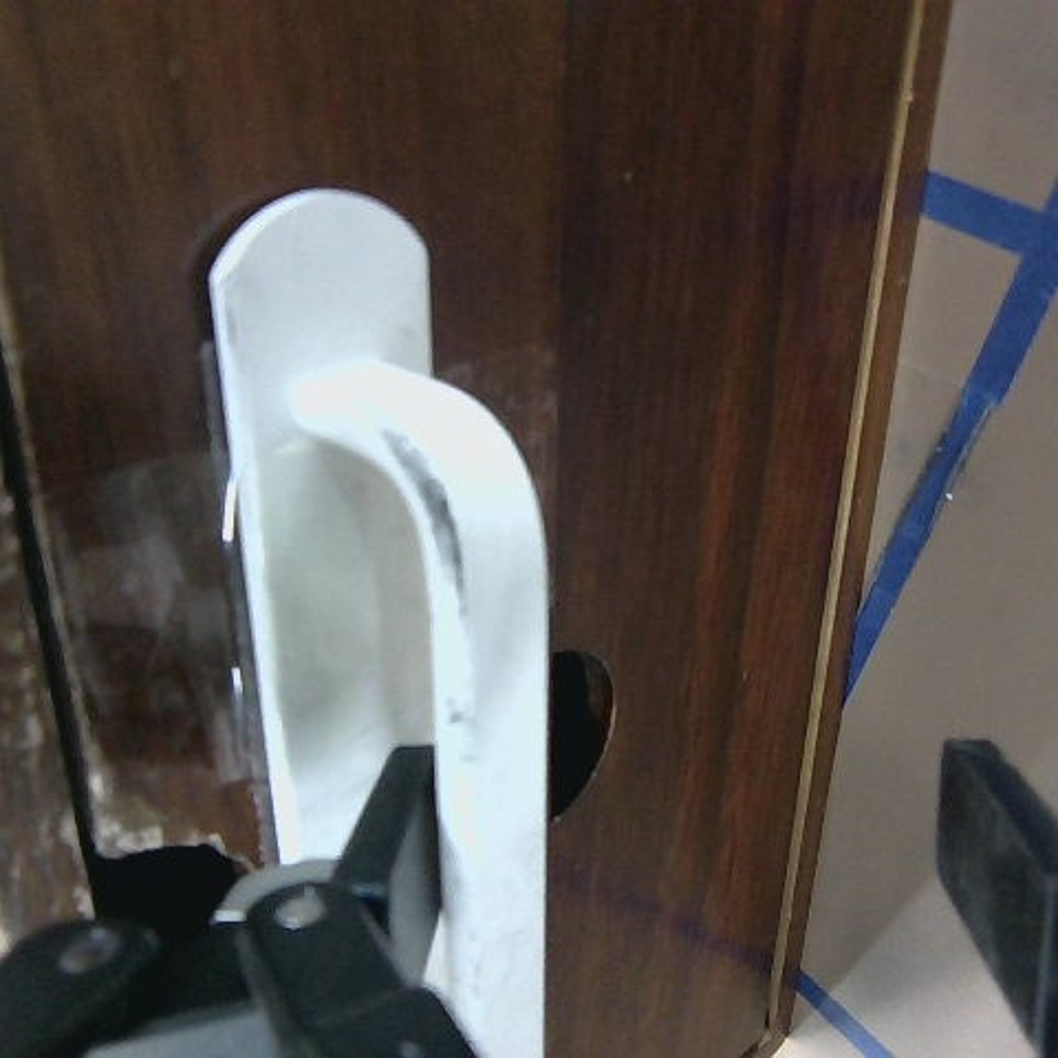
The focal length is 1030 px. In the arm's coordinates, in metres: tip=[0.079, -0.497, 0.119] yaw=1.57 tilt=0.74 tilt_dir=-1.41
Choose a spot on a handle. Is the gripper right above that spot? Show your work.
Handle: pixel (474, 660)
Going straight down, the gripper lands at: (691, 775)
Offset right in the picture ≈ 0.003 m
Offset up in the picture ≈ 0.036 m
Picture right, in the arm's axes = (cos(yaw), sin(yaw)) = (cos(1.57), sin(1.57)) = (0.001, 1.000)
Picture up, in the arm's axes = (-sin(yaw), cos(yaw)) = (-1.000, 0.001)
Move = offset right · picture right + offset up · picture up = 0.003 · (0.001, 1.000) + 0.036 · (-1.000, 0.001) = (-0.036, 0.003) m
Goal = tip + move = (0.079, -0.497) + (-0.036, 0.003) = (0.043, -0.494) m
Length of the move = √((-0.036)² + 0.003²) = 0.036 m
Lined up (within 0.02 m)? 0.036 ≥ 0.02, so no
